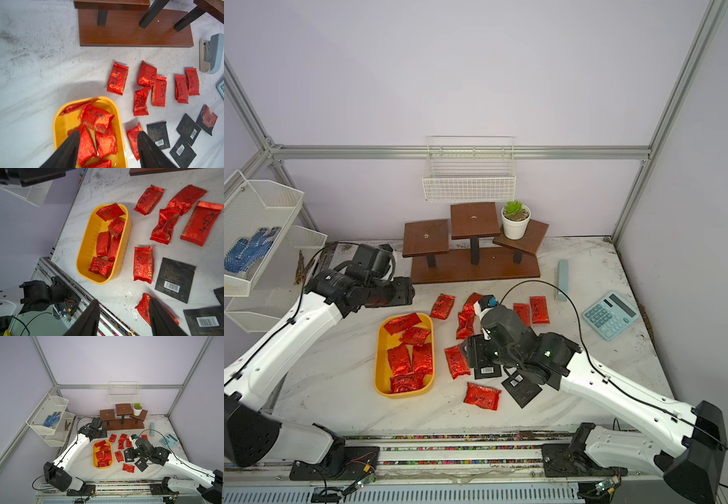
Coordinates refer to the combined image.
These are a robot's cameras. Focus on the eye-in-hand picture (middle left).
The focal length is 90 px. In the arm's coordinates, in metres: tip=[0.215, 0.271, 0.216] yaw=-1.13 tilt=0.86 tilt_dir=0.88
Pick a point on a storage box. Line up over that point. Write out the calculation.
Storage box: at (89, 237)
Going straight down, the gripper lands at: (154, 289)
Gap right in the image ≈ -0.220 m
Gap up in the image ≈ 0.168 m
Image right, in the arm's axes = (cos(yaw), sin(yaw)) = (cos(-1.13), sin(-1.13)) = (0.427, -0.904)
Image up, in the arm's axes = (-sin(yaw), cos(yaw)) = (0.904, 0.427)
Move = gap right · image right + gap up · image up = -0.220 · (0.427, -0.904) + 0.168 · (0.904, 0.427) = (0.058, 0.271) m
Target = tip + move = (0.215, 0.271) + (0.058, 0.271) = (0.273, 0.542) m
Length of the move = √(0.058² + 0.271²) = 0.277 m
Lined up to begin with (within 0.02 m)? 0.277 ≥ 0.02, so no
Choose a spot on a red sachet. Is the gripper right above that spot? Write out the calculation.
Red sachet: at (143, 307)
Going straight down, the gripper lands at: (154, 289)
Gap right in the image ≈ -0.031 m
Gap up in the image ≈ -0.043 m
Image right, in the arm's axes = (cos(yaw), sin(yaw)) = (cos(-1.13), sin(-1.13)) = (0.427, -0.904)
Image up, in the arm's axes = (-sin(yaw), cos(yaw)) = (0.904, 0.427)
Move = gap right · image right + gap up · image up = -0.031 · (0.427, -0.904) + (-0.043) · (0.904, 0.427) = (-0.052, 0.010) m
Target = tip + move = (0.215, 0.271) + (-0.052, 0.010) = (0.163, 0.281) m
Length of the move = √((-0.052)² + 0.010²) = 0.053 m
Lined up (within 0.02 m)? 0.053 ≥ 0.02, so no
